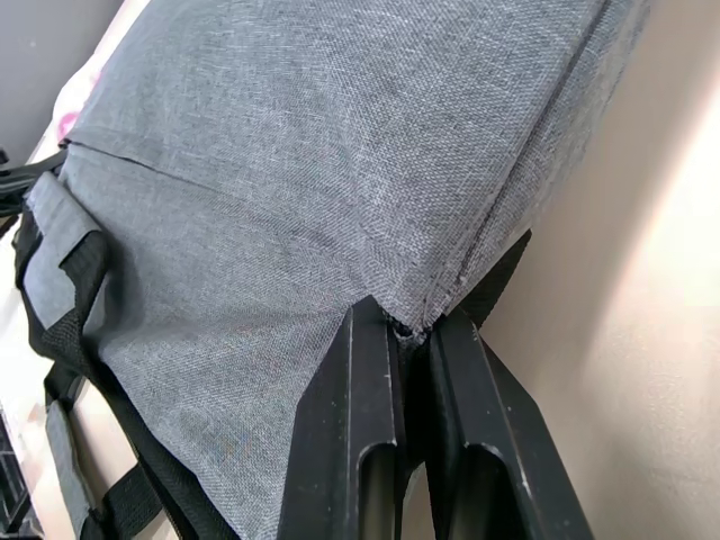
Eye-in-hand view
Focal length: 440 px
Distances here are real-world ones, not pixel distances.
1. Measure the straight-line distance from the spot at pixel (x=267, y=422) to the spot at pixel (x=459, y=260).
~57 millimetres.
2. Let me know the depth of the spot at pixel (x=204, y=338).
~122 millimetres.
3. I'd like the distance from the camera to the spot at pixel (x=123, y=273).
~179 millimetres.
